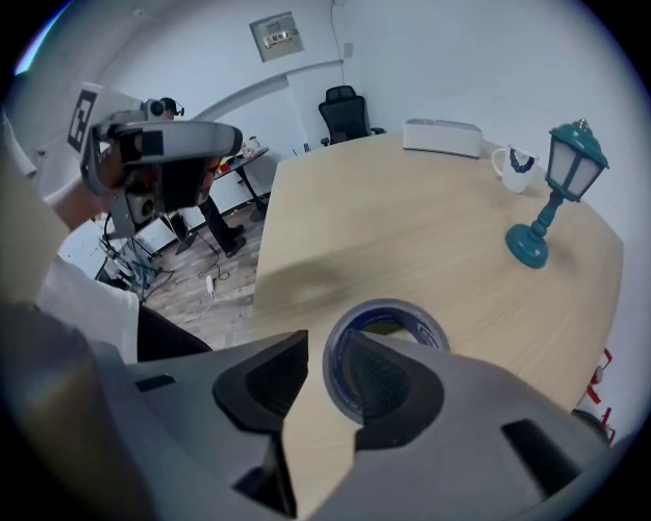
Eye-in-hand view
Point to a flat white box.
column 444, row 137
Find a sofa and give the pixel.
I don't see the sofa anywhere in the frame.
Estimate depth: the tabletop at column 409, row 212. No need to be exact.
roughly 9 in
